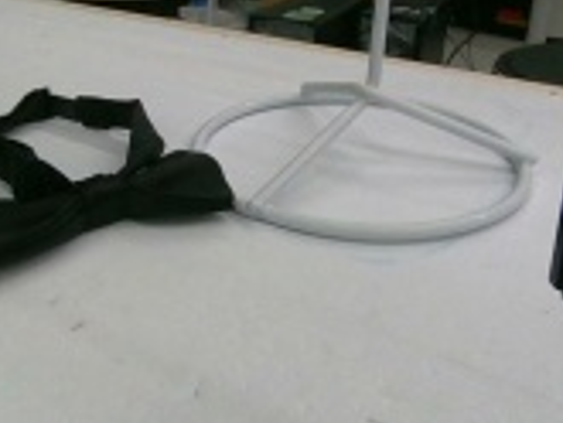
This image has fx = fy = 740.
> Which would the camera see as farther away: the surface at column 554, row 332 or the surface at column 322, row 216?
The surface at column 322, row 216 is further away.
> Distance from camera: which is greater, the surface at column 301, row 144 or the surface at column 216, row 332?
My answer is the surface at column 301, row 144.
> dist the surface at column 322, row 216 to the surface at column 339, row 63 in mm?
Approximately 182 millimeters.
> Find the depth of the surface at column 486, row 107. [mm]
About 380 millimeters.
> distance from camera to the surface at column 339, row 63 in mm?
435 millimeters or so.
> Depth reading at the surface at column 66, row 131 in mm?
The surface at column 66, row 131 sits about 333 millimeters away.
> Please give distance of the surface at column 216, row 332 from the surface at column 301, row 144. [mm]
It comes to 138 millimeters.
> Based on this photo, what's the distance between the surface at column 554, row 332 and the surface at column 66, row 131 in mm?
About 217 millimeters.
